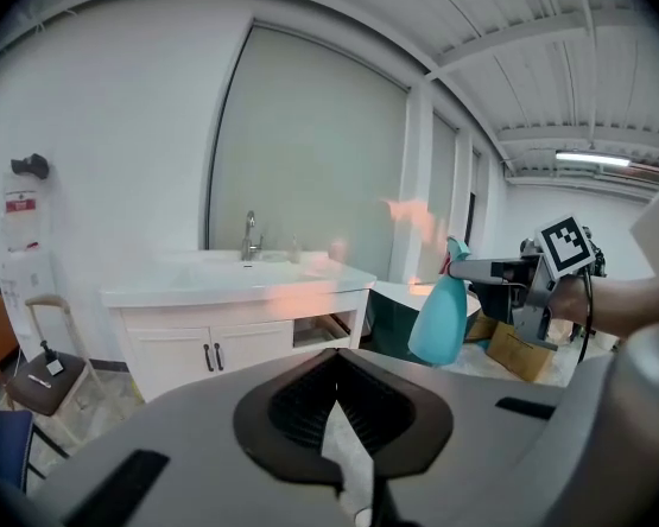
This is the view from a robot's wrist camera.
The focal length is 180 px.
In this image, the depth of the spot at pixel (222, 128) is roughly 33.7 inches.
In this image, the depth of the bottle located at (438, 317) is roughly 9.3 inches.
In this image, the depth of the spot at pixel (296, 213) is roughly 47.6 inches.
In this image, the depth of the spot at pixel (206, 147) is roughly 29.1 inches.
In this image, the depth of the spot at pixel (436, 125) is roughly 64.4 inches.
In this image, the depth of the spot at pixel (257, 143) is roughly 38.4 inches.
